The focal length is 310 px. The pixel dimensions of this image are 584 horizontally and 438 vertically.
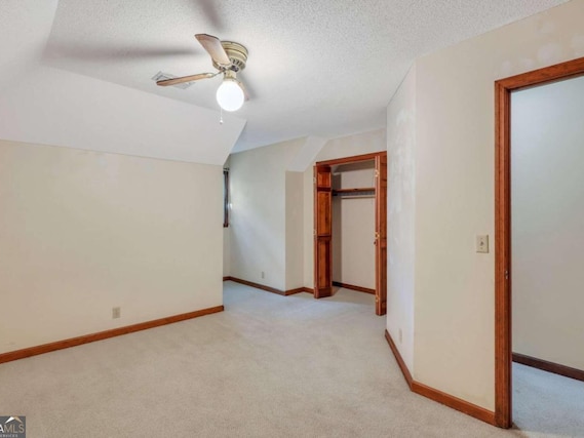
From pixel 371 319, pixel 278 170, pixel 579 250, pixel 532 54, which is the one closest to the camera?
pixel 532 54

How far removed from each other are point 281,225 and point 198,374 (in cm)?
289

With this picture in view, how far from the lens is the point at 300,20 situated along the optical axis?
1.82 metres

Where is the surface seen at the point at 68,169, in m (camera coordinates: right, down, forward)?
(-2.27, -0.50, 3.13)

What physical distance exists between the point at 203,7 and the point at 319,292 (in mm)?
4117

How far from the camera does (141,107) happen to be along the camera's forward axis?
10.0 ft

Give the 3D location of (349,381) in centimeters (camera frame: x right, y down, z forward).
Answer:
(46, 130, 249)

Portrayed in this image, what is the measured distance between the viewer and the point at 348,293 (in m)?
5.21

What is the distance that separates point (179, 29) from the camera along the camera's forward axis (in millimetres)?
1896

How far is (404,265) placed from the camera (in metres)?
2.61

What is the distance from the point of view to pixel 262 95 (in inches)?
119

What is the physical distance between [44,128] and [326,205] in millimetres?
3700

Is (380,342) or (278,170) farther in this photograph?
(278,170)

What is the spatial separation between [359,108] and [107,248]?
3174 millimetres

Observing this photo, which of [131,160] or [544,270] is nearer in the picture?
[544,270]

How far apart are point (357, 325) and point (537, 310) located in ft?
5.72

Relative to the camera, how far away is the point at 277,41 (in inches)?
80.4

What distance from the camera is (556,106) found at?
2.58 meters

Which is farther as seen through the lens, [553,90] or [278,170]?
[278,170]

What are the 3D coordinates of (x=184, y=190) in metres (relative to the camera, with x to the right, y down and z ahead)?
(-1.39, -0.37, 4.01)

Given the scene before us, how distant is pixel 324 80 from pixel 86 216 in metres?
2.76

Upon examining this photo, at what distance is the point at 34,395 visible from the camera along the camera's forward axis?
7.43 feet

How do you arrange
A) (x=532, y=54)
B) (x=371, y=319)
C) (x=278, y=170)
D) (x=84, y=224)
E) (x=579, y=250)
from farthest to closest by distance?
(x=278, y=170) > (x=371, y=319) > (x=84, y=224) > (x=579, y=250) > (x=532, y=54)
